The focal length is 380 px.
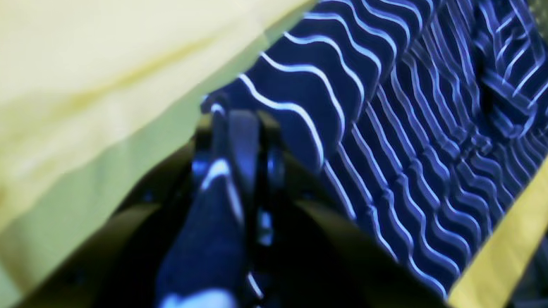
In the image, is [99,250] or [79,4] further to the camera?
[79,4]

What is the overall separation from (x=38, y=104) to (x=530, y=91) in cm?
52.2

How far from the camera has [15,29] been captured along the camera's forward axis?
0.609 ft

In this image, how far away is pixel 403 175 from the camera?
13.63 inches

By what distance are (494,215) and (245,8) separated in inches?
12.58

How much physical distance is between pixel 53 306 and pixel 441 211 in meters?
0.362

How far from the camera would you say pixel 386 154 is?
0.336m

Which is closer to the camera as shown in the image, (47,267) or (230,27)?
(47,267)

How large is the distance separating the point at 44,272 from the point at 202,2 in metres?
0.190

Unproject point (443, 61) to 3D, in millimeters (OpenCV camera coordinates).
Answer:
(163, -90, 396)

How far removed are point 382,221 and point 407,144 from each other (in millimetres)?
75

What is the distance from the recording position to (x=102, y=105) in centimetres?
20.8

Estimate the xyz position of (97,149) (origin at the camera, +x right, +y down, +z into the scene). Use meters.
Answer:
(-0.099, -0.002, 0.204)

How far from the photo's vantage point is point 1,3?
184 mm

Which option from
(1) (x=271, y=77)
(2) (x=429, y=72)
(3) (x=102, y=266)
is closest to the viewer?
(3) (x=102, y=266)

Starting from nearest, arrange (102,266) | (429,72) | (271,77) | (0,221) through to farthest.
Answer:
(102,266) < (0,221) < (271,77) < (429,72)

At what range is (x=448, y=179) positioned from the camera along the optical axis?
380 millimetres

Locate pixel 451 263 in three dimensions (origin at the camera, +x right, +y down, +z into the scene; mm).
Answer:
(155, 97, 357)

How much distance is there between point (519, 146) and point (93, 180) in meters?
0.456

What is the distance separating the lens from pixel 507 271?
0.434 meters

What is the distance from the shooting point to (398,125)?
0.348 m

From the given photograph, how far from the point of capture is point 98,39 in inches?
8.28
